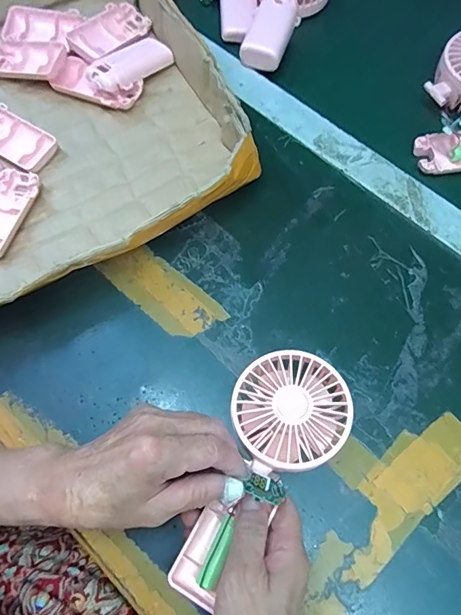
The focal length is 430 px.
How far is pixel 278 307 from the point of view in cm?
38.3

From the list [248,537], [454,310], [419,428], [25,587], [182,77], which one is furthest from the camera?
[182,77]

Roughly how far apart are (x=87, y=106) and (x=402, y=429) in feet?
1.494

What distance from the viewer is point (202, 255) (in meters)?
0.406

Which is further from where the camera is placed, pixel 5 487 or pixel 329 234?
pixel 329 234

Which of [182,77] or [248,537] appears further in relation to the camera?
[182,77]

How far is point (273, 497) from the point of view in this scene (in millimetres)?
266

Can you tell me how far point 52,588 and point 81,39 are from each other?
52.9 centimetres

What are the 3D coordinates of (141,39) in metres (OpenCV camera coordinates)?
(-0.097, -0.291, 0.493)

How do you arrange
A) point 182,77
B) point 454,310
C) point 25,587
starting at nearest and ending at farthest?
point 25,587
point 454,310
point 182,77

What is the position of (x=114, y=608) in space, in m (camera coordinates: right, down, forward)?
(-0.085, 0.221, 0.301)

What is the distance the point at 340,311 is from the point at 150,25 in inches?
15.90

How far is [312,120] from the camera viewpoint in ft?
1.522

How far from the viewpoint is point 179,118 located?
46.7 centimetres

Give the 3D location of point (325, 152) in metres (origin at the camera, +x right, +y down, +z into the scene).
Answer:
(0.099, -0.159, 0.449)

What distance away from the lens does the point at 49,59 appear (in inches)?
18.82

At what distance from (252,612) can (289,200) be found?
1.126 feet

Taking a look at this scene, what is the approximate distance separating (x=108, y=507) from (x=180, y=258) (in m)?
0.230

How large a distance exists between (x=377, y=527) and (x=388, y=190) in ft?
1.007

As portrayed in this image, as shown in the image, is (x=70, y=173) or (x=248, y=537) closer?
(x=248, y=537)

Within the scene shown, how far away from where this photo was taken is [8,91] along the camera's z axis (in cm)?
49.5

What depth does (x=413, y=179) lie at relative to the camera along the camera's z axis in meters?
0.428

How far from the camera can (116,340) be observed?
376mm
